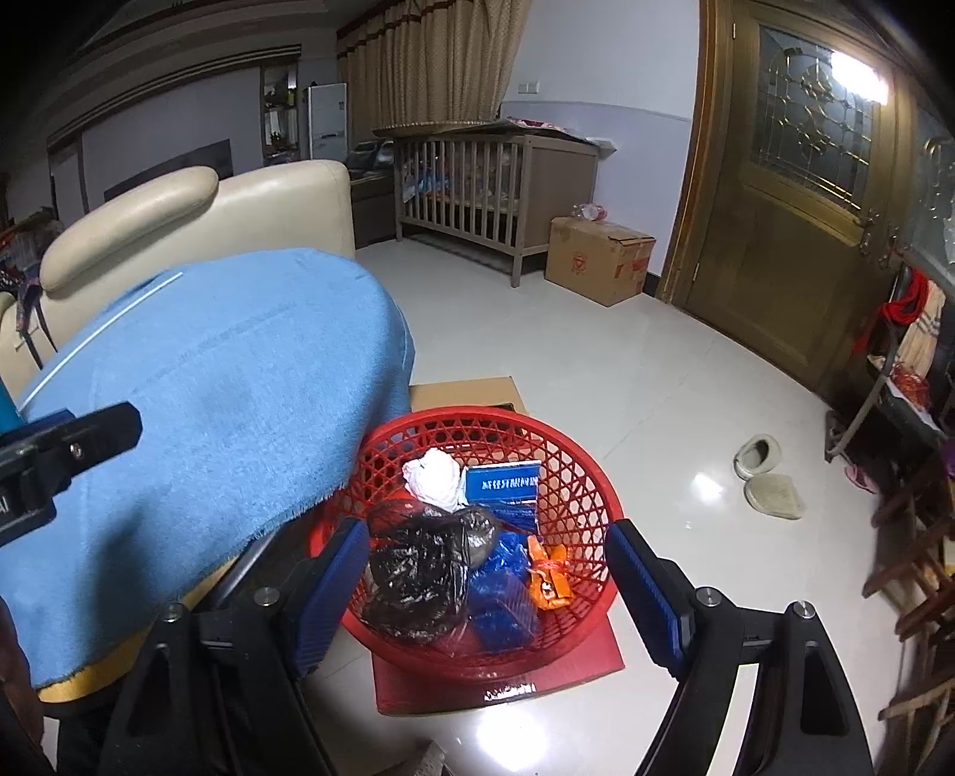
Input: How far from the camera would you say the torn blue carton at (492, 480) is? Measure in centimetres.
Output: 34.1 centimetres
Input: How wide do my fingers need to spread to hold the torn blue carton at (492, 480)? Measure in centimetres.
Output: 3.7 centimetres
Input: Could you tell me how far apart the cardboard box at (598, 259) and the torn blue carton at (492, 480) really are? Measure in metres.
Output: 1.715 metres
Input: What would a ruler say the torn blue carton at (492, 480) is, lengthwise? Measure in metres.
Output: 0.069 metres
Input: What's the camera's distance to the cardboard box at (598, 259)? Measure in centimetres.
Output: 169.3 centimetres
